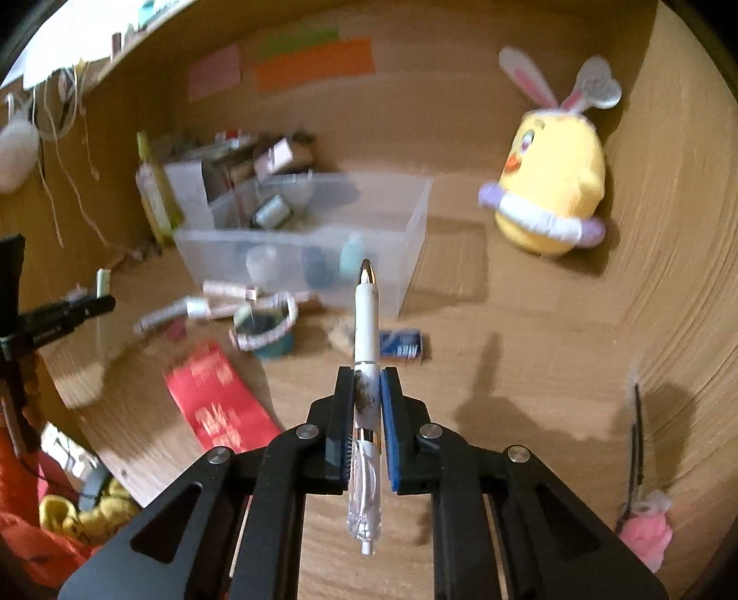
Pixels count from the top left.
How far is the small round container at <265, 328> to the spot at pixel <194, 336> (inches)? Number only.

4.0

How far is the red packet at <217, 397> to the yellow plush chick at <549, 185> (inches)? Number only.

13.7

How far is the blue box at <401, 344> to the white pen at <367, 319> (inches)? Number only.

3.4

